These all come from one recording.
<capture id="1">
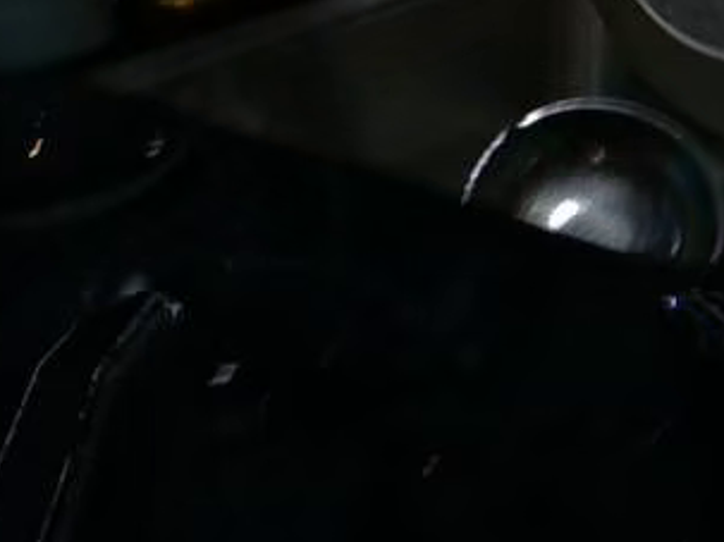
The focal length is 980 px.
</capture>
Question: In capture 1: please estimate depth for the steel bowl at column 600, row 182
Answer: 662 mm.

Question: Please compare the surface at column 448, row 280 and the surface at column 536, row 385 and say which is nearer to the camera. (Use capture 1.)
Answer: The surface at column 536, row 385.

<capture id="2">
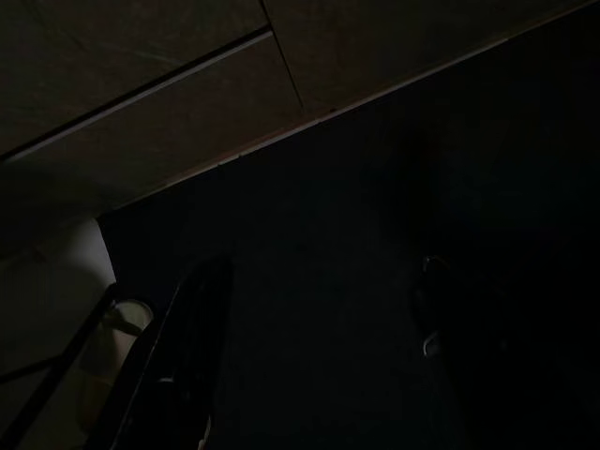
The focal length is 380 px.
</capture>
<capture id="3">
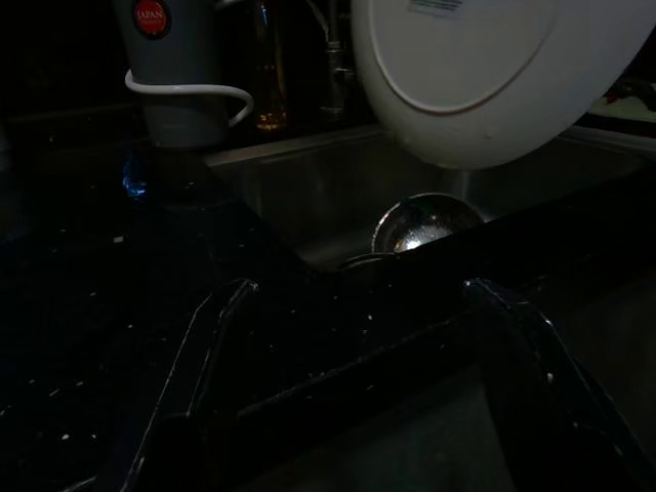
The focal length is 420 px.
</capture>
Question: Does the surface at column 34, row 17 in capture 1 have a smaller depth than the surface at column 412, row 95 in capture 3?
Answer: No.

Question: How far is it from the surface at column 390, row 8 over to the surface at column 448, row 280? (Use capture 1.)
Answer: 432 mm.

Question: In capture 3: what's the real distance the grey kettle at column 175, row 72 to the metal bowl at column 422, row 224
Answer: 392 mm.

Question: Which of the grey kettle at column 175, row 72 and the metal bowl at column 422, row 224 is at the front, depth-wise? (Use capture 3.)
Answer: The grey kettle.

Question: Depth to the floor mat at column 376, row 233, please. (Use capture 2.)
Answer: 675 mm.

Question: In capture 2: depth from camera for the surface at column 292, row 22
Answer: 361 mm.

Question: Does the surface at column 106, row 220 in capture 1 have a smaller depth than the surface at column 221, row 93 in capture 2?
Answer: Yes.

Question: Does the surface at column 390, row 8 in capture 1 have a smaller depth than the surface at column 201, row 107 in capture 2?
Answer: No.

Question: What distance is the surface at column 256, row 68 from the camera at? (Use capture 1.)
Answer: 609 mm.

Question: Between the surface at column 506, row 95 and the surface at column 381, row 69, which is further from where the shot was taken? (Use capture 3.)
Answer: The surface at column 381, row 69.

